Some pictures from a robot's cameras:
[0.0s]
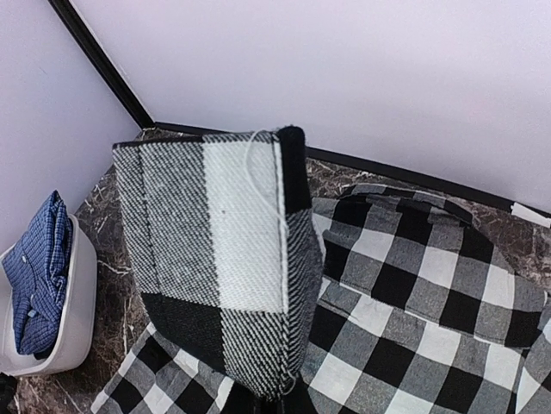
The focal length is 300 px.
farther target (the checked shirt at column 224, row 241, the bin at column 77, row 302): the bin
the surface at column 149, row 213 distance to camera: 7.1 cm
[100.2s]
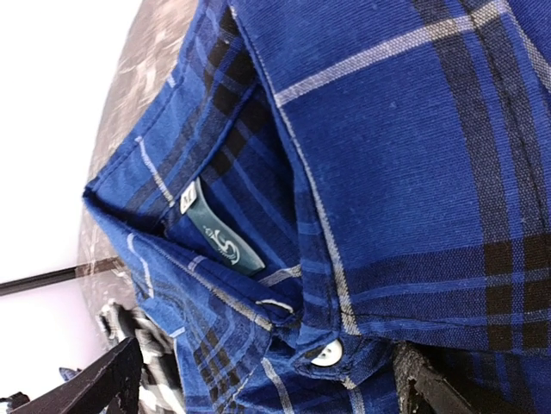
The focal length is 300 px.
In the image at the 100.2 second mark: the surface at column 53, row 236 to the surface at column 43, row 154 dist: 29.3 cm
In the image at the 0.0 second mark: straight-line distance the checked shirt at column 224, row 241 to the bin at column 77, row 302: 40.1 cm
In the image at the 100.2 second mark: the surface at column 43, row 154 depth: 36.8 cm
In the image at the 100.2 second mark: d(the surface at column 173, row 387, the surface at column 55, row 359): 65.6 cm
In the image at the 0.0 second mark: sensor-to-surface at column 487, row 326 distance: 22.6 cm
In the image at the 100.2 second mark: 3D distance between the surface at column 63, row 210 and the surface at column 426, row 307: 64.6 cm
